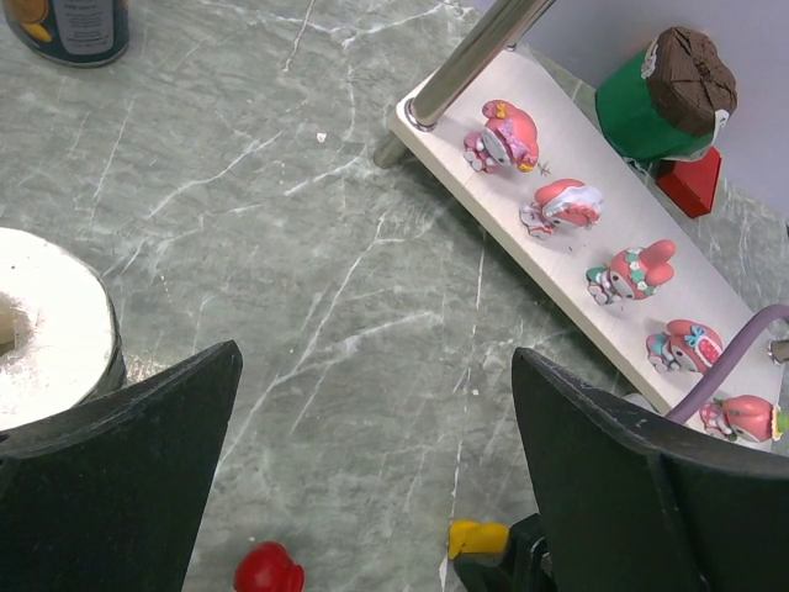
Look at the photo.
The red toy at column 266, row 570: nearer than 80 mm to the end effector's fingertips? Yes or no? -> no
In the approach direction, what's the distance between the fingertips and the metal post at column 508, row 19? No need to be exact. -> approximately 24 cm
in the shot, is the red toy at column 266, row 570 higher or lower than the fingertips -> lower
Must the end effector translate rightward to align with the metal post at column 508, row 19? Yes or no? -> yes
